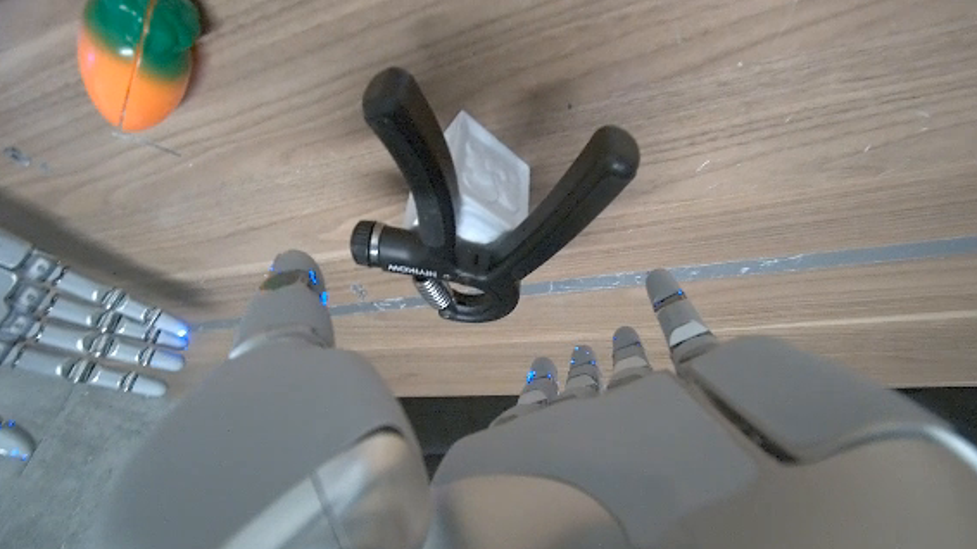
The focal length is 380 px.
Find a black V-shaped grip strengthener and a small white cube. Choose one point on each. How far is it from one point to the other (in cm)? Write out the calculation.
Black V-shaped grip strengthener: pixel (503, 273), depth ≈ 19.7 cm
Small white cube: pixel (484, 164), depth ≈ 20.1 cm
Offset across the image ≈ 5.3 cm
Depth offset = 20.1 - 19.7 = 0.4 cm
Straight-line distance = √(offset across the image² + depth offset²) = √(5.3² + 0.4²) = 5.3 cm
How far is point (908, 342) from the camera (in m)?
0.362
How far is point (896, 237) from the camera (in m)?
0.255
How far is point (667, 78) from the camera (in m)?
0.185
